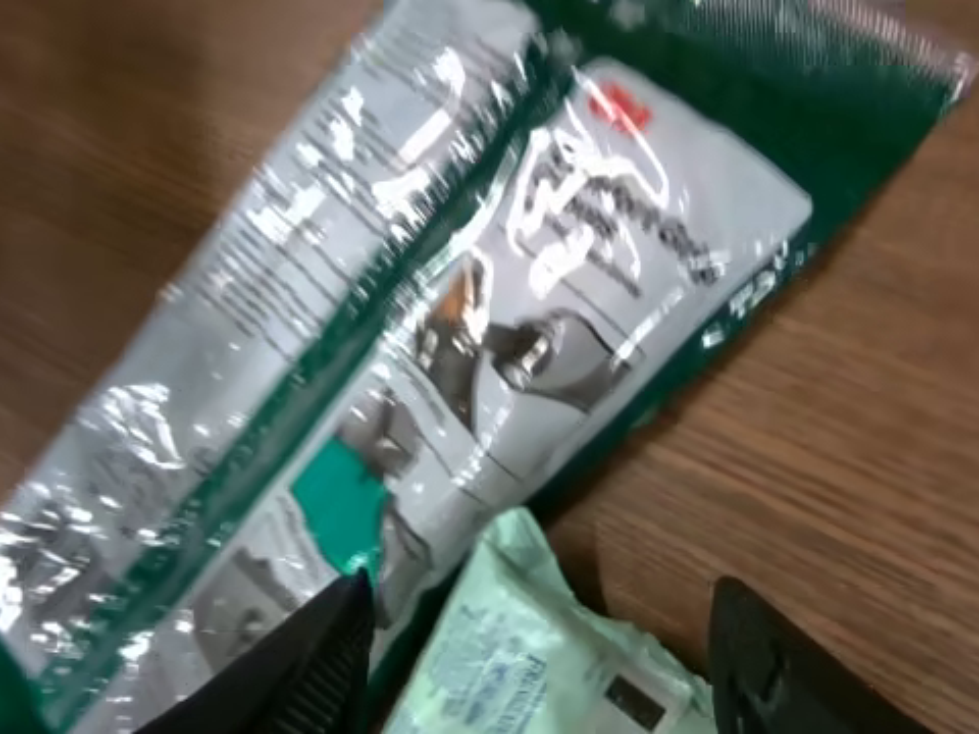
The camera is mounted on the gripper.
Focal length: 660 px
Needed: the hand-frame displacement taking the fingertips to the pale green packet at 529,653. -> 0.1 in to the left, 1.5 in down and 1.0 in forward.
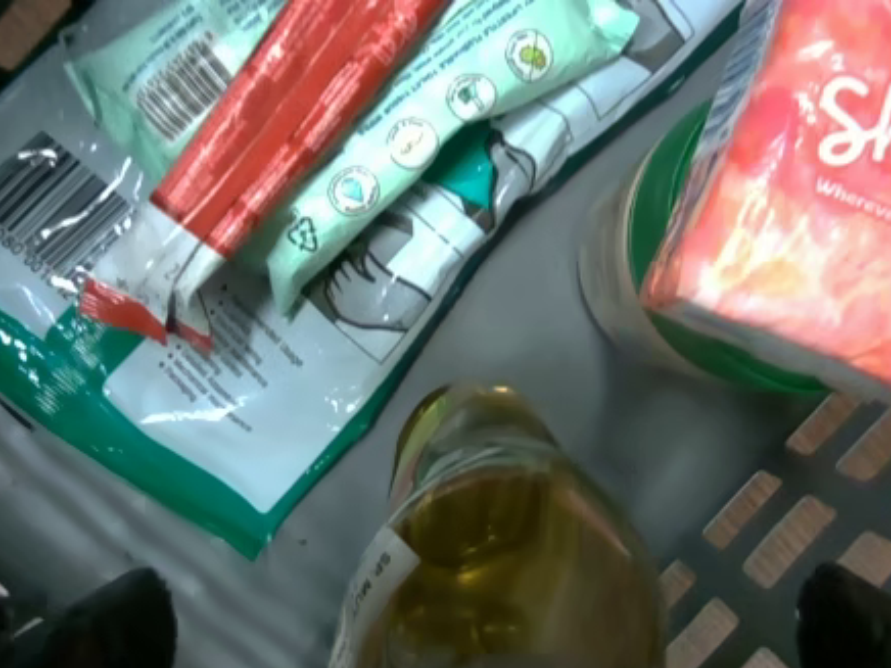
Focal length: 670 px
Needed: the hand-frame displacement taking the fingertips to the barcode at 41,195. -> 4.7 in to the left, 1.4 in up and 4.2 in forward.
